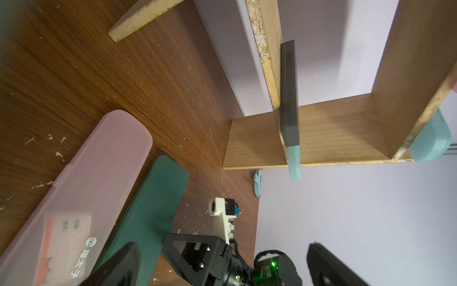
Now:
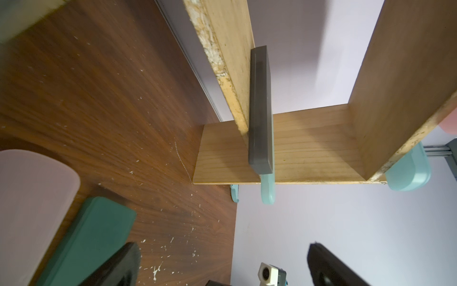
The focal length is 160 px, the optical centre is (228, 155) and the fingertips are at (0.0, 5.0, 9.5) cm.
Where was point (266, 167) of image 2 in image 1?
[295, 136]
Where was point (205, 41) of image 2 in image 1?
[256, 28]
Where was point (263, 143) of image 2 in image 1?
[293, 115]
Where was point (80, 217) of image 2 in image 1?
[150, 170]
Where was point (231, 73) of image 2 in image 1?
[271, 53]
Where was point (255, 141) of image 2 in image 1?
[286, 113]
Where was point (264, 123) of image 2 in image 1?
[293, 98]
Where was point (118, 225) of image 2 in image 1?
[174, 181]
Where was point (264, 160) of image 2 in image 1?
[294, 128]
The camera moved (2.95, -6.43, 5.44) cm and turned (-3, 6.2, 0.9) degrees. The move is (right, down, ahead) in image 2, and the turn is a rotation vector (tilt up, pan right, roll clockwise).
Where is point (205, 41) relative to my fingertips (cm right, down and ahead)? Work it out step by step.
Match in image 1: (256, 28)
Lens distortion: small
With the camera's turn undone = (256, 28) rotated by (3, -6.2, -0.9) degrees = (237, 15)
Parallax in x = 237 - 205 = 32 px
Pixels from centre = 237 - 228 = 9 px
Depth = (focal length * move right - pixels from centre * move ahead) / parallax = (160 * 2.95 - 9 * 5.44) / 32 = (472 - 48.96) / 32 = 423.04 / 32 = 13.2 cm
Right of the camera ≈ -1.9 cm
Down from the camera ≈ -8.7 cm
From the fingertips = (right, down, depth) - fingertips = (-1.9, -8.7, 13.2) - (0.0, 5.0, 9.5) = (-1.9, -13.7, 3.7) cm
Between the fingers? no
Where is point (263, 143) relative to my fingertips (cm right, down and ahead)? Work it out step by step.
Match in image 1: (293, 115)
Lens distortion: small
With the camera's turn undone = (293, 115) rotated by (3, -6.2, -0.9) degrees = (274, 107)
Parallax in y = 107 - 143 = -36 px
Pixels from centre = 107 - 155 = -48 px
Depth = (focal length * move down - pixels from centre * move ahead) / parallax = (160 * (-6.43) - (-48) * 5.44) / (-36) = (-1028.8 - (-261.12)) / (-36) = -767.68 / (-36) = 21.3 cm
Right of the camera ≈ 4.6 cm
Down from the camera ≈ -1.4 cm
From the fingertips = (right, down, depth) - fingertips = (4.6, -1.4, 21.3) - (0.0, 5.0, 9.5) = (4.6, -6.4, 11.8) cm
Between the fingers? no
